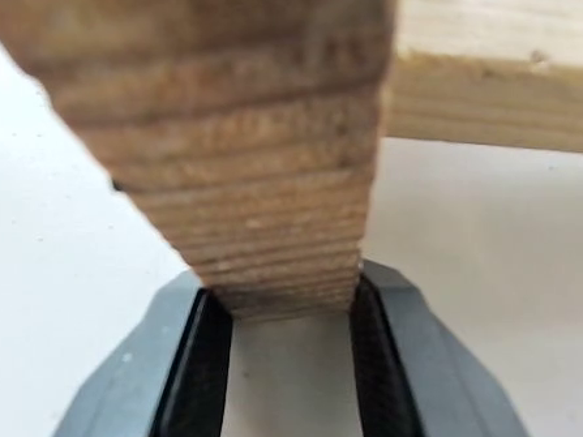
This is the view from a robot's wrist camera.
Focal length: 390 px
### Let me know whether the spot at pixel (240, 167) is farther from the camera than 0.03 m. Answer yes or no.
yes

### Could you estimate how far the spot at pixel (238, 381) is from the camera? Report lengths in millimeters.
~87 mm

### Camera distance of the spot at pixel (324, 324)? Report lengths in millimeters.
~92 mm

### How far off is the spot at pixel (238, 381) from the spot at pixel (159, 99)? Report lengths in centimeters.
~6.6 cm

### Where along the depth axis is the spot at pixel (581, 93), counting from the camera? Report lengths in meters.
~0.072 m

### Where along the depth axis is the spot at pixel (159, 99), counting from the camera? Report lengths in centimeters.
~4.3 cm

